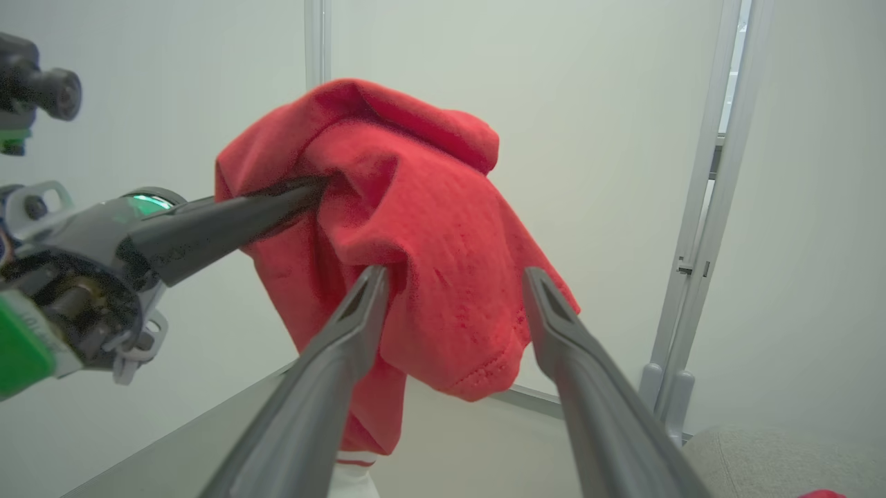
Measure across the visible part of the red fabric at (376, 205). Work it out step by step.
Real span: about 13.7 cm
Endpoints: (317, 88), (473, 399)
Apparent span = sqrt((473 - 317)^2 + (399 - 88)^2) = 348 px
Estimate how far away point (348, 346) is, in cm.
8.1
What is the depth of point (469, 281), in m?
0.13
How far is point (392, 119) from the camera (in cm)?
13.4
